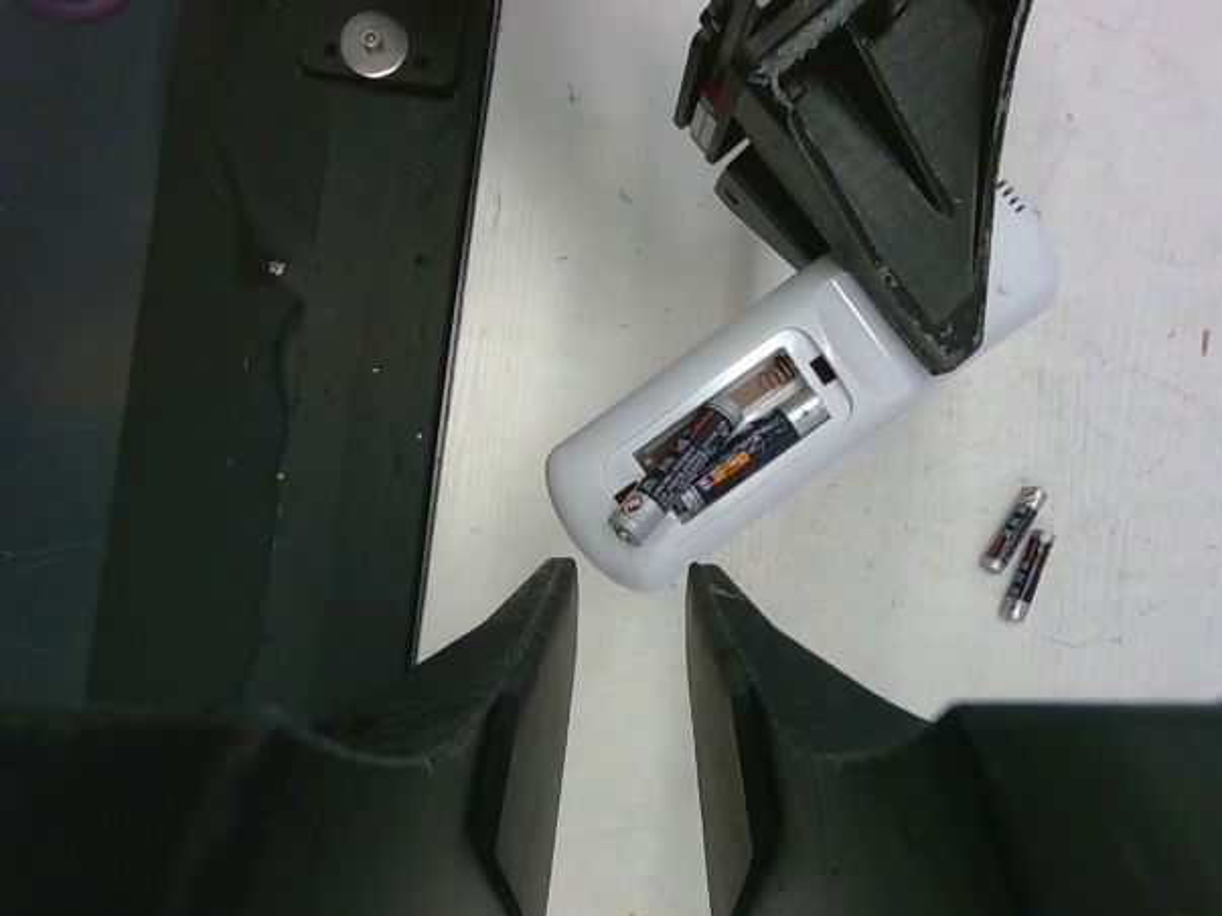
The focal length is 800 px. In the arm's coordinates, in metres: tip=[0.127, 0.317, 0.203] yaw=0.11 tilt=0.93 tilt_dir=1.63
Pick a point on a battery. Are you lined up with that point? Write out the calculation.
Battery: at (1020, 517)
Spot straight below the gripper: (618, 570)
Offset right in the image ≈ 0.186 m
Offset up in the image ≈ 0.016 m
Image right, in the arm's axes = (cos(yaw), sin(yaw)) = (cos(0.11), sin(0.11)) = (0.994, 0.110)
Image up, in the arm's axes = (-sin(yaw), cos(yaw)) = (-0.110, 0.994)
Move = offset right · image right + offset up · image up = 0.186 · (0.994, 0.110) + 0.016 · (-0.110, 0.994) = (0.183, 0.036) m
Target = tip + move = (0.127, 0.317) + (0.183, 0.036) = (0.310, 0.353) m
Distance to move = √(0.183² + 0.036²) = 0.187 m
Lined up (within 0.02 m)? 0.187 ≥ 0.02, so no
